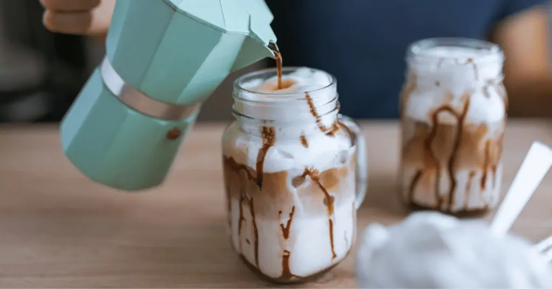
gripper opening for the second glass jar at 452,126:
7.3 cm.
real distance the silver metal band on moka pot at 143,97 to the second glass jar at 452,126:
21.5 cm.
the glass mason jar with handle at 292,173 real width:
8.9 cm.
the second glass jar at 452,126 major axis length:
12.3 cm.
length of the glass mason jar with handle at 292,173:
13.3 cm.
